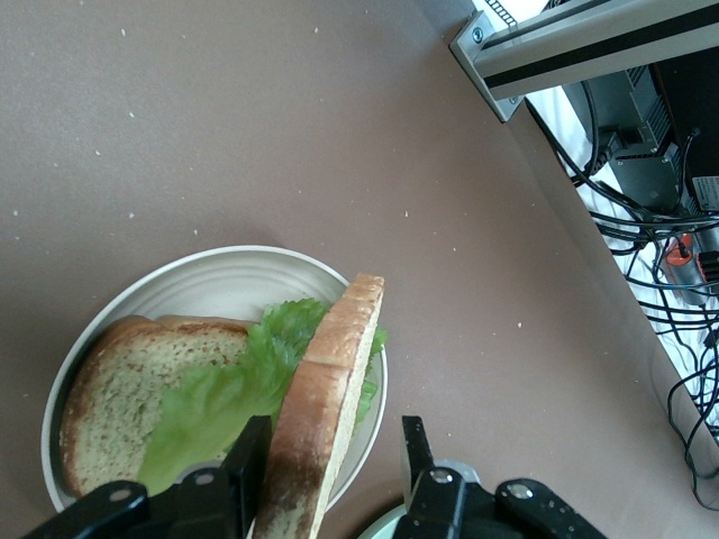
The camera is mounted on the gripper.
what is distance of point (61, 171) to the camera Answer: 21.7 cm
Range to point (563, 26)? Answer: 27.5 cm
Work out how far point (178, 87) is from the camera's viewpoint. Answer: 24.0 cm
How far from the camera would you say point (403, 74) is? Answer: 31.6 cm
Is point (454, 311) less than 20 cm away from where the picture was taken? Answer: no
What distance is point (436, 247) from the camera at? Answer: 35.6 cm
